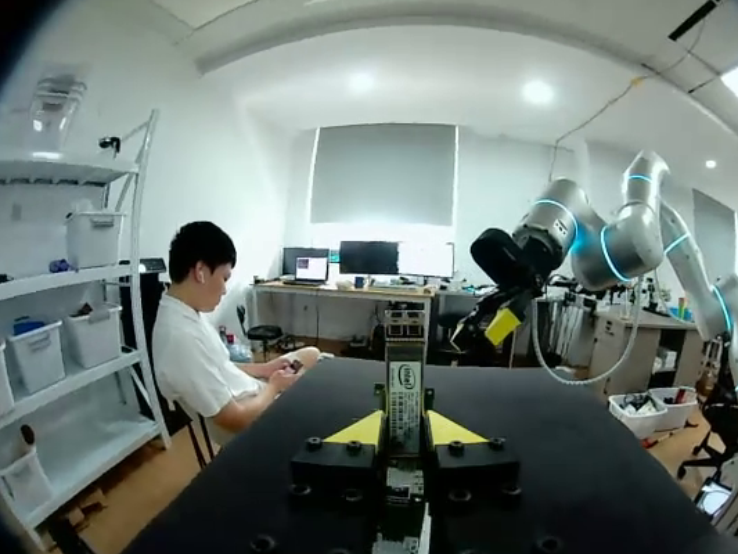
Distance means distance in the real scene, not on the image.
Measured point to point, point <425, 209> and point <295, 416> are 2.82m apart.
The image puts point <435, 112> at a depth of 2.71m.
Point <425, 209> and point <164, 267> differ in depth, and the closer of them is point <164, 267>.
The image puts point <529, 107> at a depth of 2.20m.
